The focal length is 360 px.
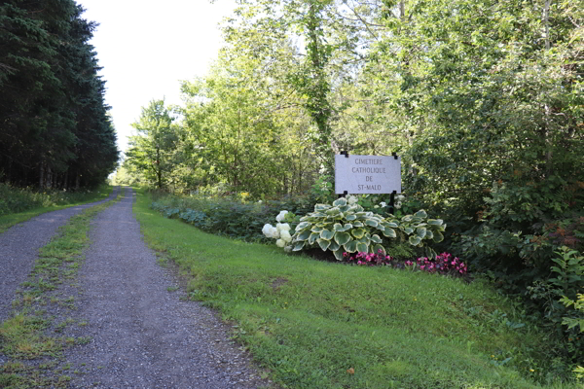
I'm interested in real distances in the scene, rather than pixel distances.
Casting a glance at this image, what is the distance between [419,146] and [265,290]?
4.07 m

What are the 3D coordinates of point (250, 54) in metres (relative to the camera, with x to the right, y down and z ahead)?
(-1.34, -4.54, 11.86)

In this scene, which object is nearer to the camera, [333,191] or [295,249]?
[295,249]

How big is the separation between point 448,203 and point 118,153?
32981mm

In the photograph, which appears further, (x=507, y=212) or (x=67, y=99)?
(x=67, y=99)

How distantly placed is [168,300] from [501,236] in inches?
185

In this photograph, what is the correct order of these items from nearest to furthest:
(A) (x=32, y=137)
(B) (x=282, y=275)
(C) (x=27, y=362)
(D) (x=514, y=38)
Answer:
(C) (x=27, y=362) → (B) (x=282, y=275) → (D) (x=514, y=38) → (A) (x=32, y=137)

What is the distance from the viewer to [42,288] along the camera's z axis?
448cm

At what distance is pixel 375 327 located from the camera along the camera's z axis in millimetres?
4074

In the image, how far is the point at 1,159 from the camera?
17.8 meters

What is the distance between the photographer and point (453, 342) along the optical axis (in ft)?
13.0

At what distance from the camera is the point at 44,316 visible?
12.1ft

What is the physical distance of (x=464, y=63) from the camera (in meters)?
6.37

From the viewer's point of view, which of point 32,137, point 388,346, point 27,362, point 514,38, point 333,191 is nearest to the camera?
point 27,362

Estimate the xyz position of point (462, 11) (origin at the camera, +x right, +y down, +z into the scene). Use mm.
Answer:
(3201, -3438, 6836)

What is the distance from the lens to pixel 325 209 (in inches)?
264

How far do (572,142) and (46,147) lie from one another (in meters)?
16.2

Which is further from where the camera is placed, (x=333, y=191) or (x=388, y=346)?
(x=333, y=191)

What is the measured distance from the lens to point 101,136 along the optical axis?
2402 cm

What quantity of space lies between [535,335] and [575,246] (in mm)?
1199

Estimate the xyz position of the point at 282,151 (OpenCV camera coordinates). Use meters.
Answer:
(-0.54, -2.53, 21.28)

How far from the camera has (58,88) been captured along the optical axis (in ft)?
38.3

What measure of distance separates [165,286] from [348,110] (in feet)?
51.8
